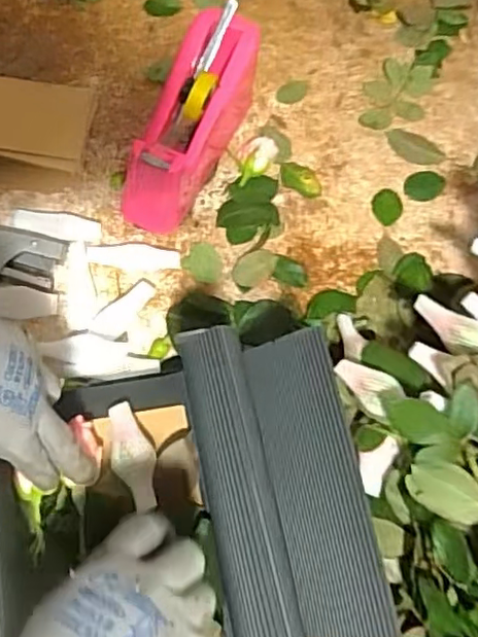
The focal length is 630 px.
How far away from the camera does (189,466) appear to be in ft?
1.63

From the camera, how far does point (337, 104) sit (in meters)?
0.69

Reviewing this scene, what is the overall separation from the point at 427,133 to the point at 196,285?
305 millimetres

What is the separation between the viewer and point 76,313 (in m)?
0.59

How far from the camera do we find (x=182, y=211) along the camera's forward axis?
63.9 centimetres

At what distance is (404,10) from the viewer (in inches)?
28.74

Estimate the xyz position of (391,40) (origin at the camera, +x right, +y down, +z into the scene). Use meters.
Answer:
(0.169, -0.320, 0.720)

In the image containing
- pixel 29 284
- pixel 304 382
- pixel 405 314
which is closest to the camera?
pixel 304 382

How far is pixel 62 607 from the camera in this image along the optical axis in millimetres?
321

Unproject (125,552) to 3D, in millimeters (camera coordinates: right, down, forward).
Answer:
(-65, 125, 350)

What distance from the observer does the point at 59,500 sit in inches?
18.64

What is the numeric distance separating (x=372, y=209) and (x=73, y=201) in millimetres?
306

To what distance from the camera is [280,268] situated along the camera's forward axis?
2.069ft

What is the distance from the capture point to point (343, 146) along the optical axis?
0.68 meters

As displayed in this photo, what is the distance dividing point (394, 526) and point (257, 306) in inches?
8.50

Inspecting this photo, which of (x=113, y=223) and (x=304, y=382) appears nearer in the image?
(x=304, y=382)

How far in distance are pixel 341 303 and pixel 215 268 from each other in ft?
0.41

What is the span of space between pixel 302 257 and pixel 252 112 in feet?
0.56

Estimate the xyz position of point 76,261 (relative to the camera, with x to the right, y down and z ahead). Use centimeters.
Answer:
(-16.1, -5.8, 59.5)

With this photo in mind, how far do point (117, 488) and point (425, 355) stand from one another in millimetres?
258

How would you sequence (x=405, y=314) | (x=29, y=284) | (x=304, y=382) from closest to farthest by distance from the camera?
(x=304, y=382), (x=29, y=284), (x=405, y=314)

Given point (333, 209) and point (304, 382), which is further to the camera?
point (333, 209)
